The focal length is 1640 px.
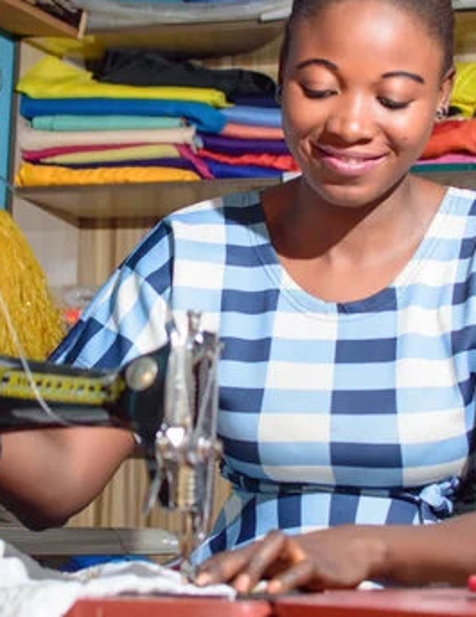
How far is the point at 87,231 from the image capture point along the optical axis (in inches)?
158

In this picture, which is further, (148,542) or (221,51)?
(221,51)

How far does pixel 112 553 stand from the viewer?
2497mm

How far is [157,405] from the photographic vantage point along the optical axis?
1.27 meters

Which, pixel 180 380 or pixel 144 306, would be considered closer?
pixel 180 380

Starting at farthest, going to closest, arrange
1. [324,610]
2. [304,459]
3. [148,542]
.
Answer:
[148,542] > [304,459] > [324,610]

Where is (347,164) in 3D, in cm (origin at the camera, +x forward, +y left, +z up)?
(165, -11, 14)

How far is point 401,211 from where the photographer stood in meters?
1.75

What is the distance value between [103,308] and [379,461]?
1.21ft

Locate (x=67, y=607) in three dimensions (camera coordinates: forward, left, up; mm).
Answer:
(1048, 109, -191)

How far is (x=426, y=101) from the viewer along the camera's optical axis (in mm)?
1640

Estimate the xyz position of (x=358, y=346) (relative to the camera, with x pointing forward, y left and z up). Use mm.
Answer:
(1687, -123, -39)

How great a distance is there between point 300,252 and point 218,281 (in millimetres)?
94

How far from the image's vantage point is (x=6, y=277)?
3.32 m

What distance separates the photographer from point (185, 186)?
3.61 metres

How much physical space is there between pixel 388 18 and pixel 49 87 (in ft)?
6.95

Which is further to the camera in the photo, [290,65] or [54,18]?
[54,18]

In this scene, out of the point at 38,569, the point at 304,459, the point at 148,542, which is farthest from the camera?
the point at 148,542

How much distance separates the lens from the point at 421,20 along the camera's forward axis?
5.35 ft

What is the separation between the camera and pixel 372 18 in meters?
1.61

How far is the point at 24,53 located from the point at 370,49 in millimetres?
2164

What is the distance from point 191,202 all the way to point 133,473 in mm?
630

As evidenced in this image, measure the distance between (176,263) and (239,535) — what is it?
1.00 feet
